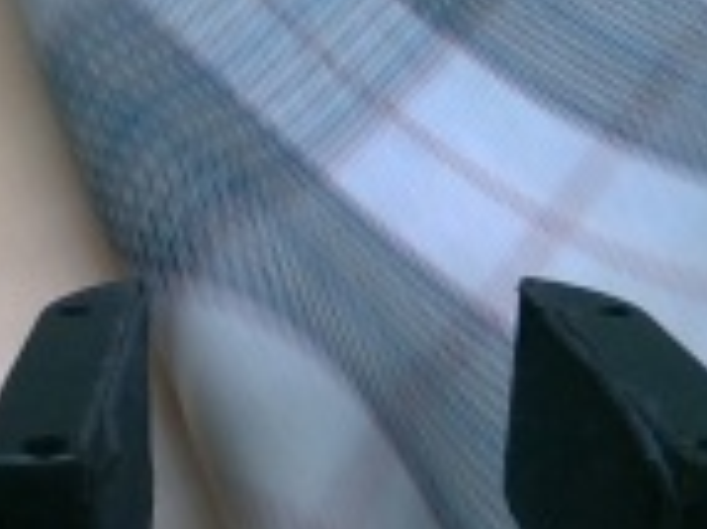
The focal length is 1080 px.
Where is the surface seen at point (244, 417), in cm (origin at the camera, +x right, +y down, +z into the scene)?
(-1.2, 1.7, 11.7)

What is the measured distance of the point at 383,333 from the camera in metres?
0.13

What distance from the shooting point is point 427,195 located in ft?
0.52

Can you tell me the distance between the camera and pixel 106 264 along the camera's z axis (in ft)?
0.46

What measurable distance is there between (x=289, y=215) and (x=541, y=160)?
4.5 cm

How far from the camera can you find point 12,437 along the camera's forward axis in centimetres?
7.3

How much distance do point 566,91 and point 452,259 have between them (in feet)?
0.14

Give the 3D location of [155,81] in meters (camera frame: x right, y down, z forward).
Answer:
(-0.030, -0.027, 0.160)

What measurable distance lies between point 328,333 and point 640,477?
58 millimetres

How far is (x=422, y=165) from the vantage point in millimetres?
163

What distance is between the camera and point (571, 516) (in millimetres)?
88

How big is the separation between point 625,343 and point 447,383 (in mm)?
41

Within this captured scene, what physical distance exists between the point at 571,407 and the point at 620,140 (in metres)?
0.09

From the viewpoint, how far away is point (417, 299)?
139 mm

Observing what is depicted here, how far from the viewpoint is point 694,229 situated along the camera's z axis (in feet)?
0.54

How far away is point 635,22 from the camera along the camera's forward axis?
0.609 ft

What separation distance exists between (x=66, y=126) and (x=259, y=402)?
0.06m

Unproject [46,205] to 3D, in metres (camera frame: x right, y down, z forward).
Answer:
(-0.044, -0.008, 0.148)
